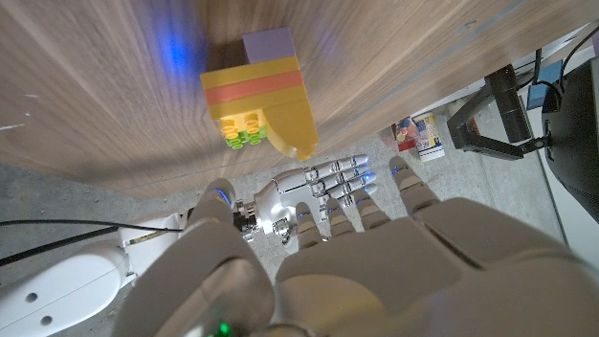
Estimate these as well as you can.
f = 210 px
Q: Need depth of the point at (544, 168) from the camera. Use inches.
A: 62.2 inches.
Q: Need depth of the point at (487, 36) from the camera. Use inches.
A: 10.4 inches.
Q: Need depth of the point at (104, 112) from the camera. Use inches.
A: 7.0 inches.
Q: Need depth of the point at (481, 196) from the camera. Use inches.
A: 49.3 inches.
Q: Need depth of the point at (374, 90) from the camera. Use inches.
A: 12.6 inches.
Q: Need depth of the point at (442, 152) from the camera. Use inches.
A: 39.8 inches.
